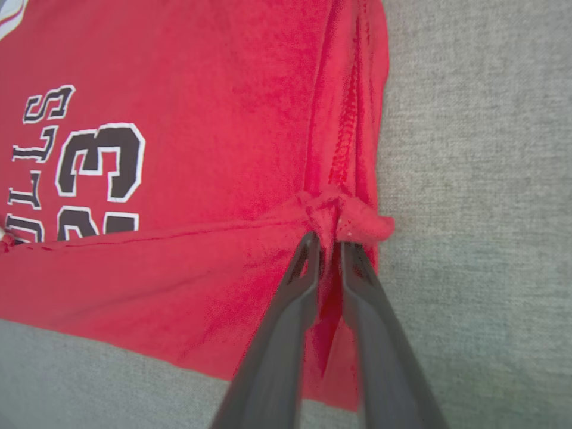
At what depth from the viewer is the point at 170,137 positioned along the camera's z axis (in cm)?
15.4

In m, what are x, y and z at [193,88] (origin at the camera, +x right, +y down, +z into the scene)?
(-0.045, -0.062, 0.148)

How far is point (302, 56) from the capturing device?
0.400ft

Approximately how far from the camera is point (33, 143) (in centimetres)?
22.4

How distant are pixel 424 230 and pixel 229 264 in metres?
0.082

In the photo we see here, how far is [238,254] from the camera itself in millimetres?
129

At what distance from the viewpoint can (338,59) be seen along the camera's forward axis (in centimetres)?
10.9

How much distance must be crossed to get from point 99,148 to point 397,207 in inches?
6.85

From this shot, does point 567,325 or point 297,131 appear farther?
point 297,131

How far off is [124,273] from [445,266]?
157 millimetres

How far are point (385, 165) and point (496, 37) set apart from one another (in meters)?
0.058

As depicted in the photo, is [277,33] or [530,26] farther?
[277,33]

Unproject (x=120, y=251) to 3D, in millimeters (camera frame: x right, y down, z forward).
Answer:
(-89, 20, 167)

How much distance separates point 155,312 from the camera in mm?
155

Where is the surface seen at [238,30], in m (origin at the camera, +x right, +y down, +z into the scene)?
(-0.022, -0.085, 0.136)

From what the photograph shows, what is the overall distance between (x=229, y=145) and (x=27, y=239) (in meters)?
0.184

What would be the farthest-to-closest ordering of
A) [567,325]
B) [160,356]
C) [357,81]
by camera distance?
[160,356] > [357,81] > [567,325]

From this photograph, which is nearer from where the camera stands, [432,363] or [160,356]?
[432,363]

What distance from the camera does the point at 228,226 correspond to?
0.134 meters

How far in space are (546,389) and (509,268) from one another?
39 millimetres

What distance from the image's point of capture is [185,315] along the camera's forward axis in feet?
0.480

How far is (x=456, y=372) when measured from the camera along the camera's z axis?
0.093 m

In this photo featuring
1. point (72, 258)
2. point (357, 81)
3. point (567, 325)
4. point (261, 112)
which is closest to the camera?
point (567, 325)
